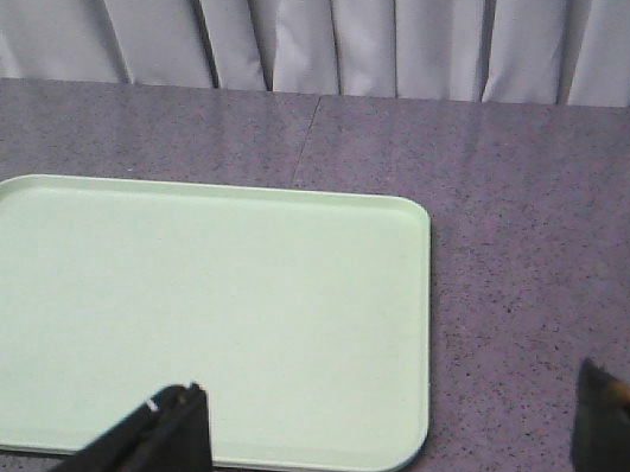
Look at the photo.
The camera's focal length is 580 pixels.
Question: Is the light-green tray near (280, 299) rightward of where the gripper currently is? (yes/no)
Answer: no

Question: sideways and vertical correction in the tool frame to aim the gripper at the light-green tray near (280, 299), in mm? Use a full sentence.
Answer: In the end effector's frame, pointing the fingers straight at the light-green tray near (280, 299) calls for a shift of 74 millimetres to the left and 101 millimetres down.

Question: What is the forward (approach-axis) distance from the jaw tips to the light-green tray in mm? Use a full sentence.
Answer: The forward distance from the fingertips along the gripper's pointing direction to the light-green tray is 285 millimetres.

